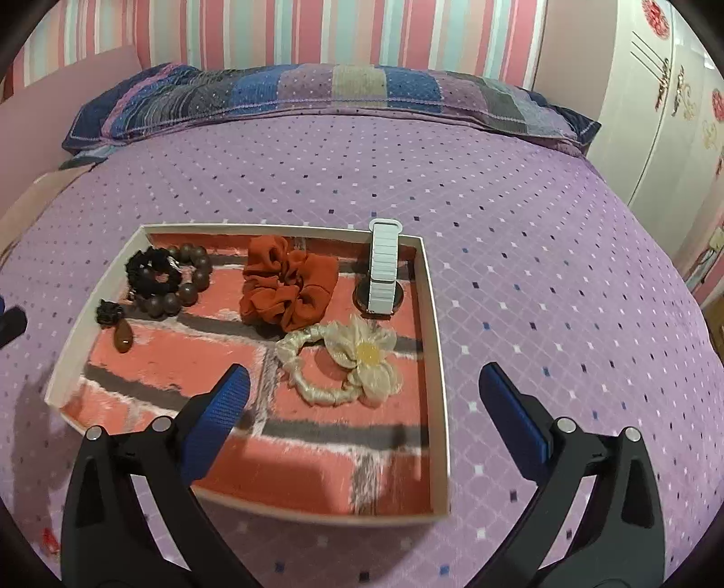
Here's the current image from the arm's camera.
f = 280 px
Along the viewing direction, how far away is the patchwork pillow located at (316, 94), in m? about 0.672 metres
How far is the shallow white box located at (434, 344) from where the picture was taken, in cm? about 19.6 centimetres
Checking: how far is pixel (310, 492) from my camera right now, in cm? about 14.3 centimetres
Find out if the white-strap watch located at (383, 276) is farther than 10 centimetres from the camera yes
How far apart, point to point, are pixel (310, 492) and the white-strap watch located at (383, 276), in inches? about 6.7 inches
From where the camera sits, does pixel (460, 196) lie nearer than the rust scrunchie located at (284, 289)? no
